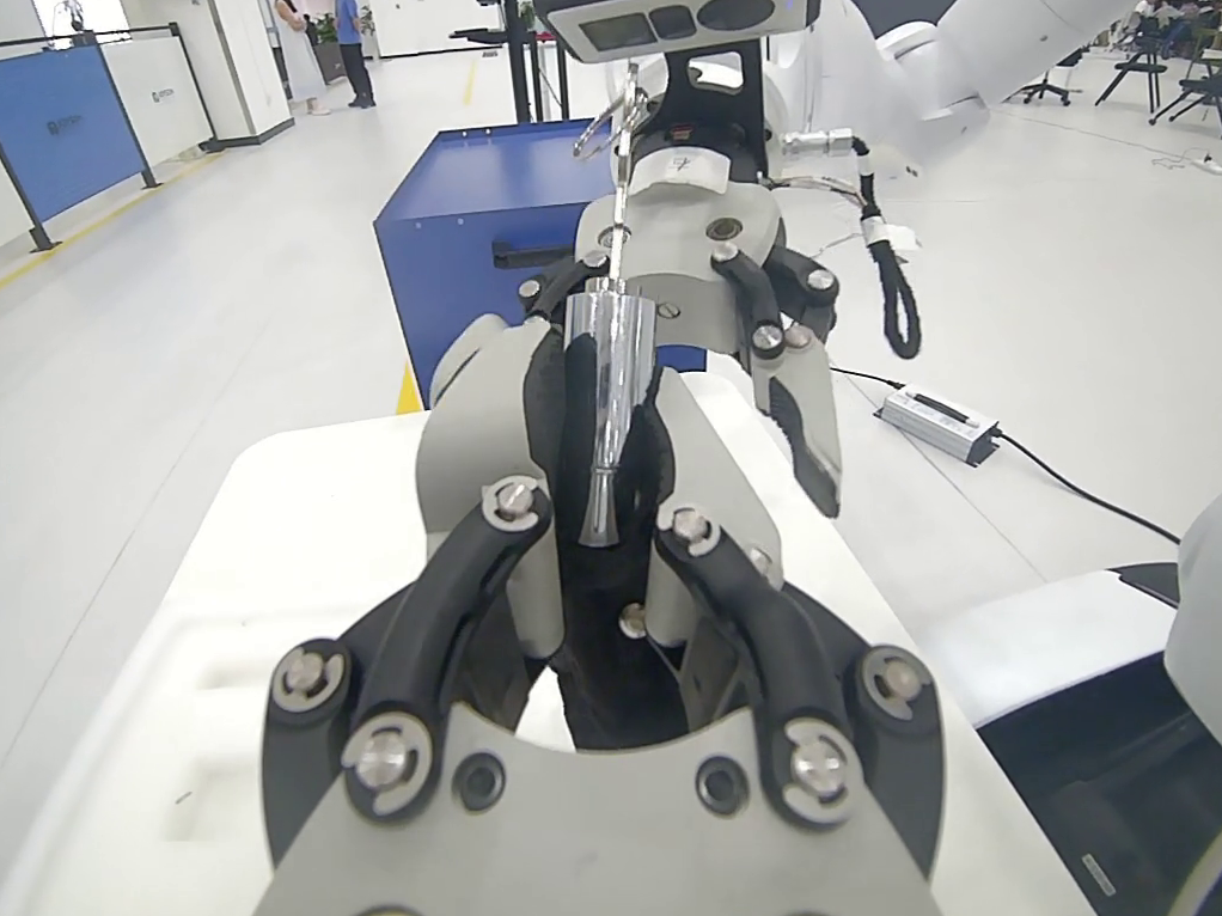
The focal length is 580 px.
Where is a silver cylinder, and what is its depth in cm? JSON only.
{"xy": [618, 319], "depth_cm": 11.2}
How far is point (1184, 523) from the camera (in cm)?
124.8
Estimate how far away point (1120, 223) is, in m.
2.771
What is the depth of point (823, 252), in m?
2.719
